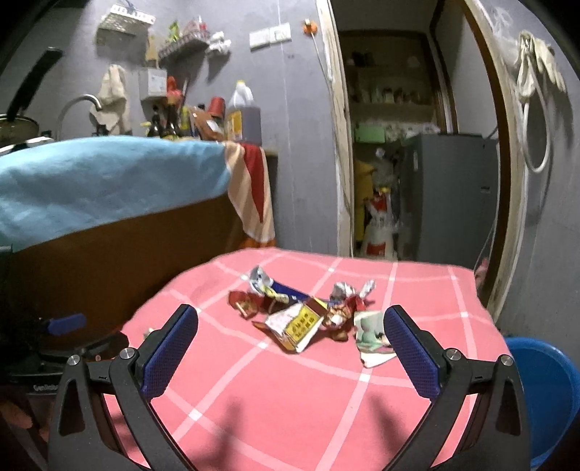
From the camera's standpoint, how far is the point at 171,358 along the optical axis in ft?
0.248

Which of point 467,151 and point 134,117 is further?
point 467,151

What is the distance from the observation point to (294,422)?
125 mm

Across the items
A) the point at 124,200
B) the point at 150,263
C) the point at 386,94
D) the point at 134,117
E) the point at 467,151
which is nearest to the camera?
the point at 124,200

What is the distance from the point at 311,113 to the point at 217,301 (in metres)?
0.663

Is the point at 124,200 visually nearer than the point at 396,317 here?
No

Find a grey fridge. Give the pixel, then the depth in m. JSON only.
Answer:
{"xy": [450, 196], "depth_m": 0.869}

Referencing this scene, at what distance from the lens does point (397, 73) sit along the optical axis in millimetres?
1397

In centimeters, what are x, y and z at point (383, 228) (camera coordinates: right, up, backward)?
(71.0, 9.6, -154.9)

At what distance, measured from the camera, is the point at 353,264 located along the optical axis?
1.287 feet

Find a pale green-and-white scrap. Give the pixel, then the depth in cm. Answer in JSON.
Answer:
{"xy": [372, 339], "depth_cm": 20.2}

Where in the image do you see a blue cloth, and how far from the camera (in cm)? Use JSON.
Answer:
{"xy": [102, 181], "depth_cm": 20.4}

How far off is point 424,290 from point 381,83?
2031 mm

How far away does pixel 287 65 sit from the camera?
622mm

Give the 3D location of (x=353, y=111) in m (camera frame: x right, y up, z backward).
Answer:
(0.574, 1.142, -1.653)

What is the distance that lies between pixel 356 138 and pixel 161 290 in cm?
178.2

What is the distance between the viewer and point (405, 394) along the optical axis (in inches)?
5.15

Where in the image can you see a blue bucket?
[544, 391]

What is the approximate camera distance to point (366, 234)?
5.375ft

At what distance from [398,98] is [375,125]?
0.371 m

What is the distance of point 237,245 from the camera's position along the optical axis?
21.91 inches
